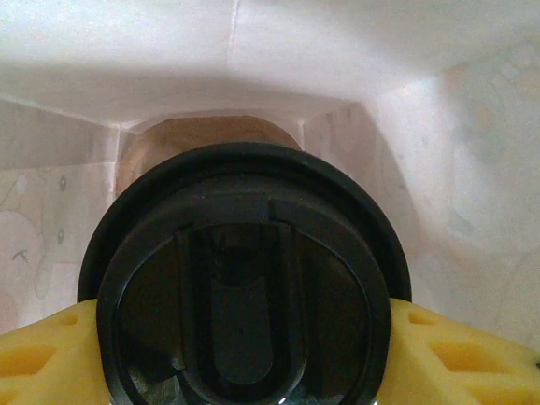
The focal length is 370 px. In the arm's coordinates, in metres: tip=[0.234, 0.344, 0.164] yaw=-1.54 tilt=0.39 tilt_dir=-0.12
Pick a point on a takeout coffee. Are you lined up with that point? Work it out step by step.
Takeout coffee: at (241, 265)
Going straight down, the gripper lands at: (243, 323)
Gap right in the picture ≈ -0.001 m
Gap up in the picture ≈ 0.018 m
Picture right, in the arm's axes = (cos(yaw), sin(yaw)) = (cos(-1.54), sin(-1.54)) = (0.031, -1.000)
Picture up, in the arm's axes = (-sin(yaw), cos(yaw)) = (1.000, 0.031)
Move = gap right · picture right + gap up · picture up = -0.001 · (0.031, -1.000) + 0.018 · (1.000, 0.031) = (0.018, 0.002) m
Target = tip + move = (0.234, 0.344) + (0.018, 0.002) = (0.252, 0.346) m
Distance to move = √(0.018² + 0.002²) = 0.018 m
Lined up (within 0.02 m)? 0.018 < 0.02, so yes
